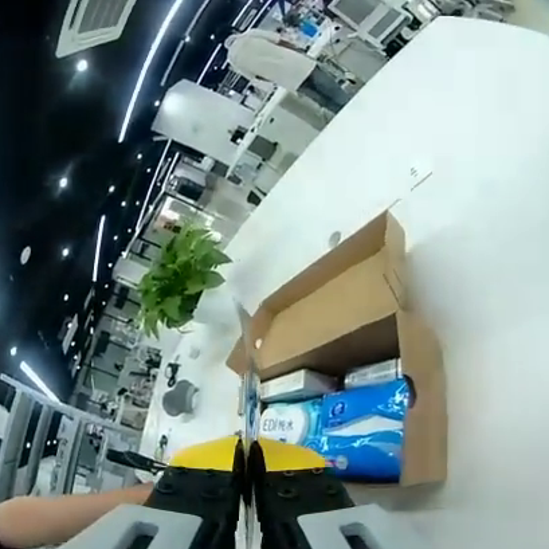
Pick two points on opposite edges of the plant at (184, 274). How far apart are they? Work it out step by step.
Real size ≈ 32.9 cm
Edge pixels: (141, 323), (214, 241)
Size in the image = √((214 − 141)² + (323 − 241)²) = 110 px
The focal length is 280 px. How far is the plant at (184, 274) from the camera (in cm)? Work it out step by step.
Distance from the camera = focal length × real size / size in the image = 280 × 32.9 / 110 = 83.7 cm
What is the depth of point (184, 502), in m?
0.065
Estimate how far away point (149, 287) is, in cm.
80.2
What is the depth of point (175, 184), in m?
5.532
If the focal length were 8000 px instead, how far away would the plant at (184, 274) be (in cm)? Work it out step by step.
Distance from the camera = focal length × real size / size in the image = 8000 × 32.9 / 110 = 2392.7 cm
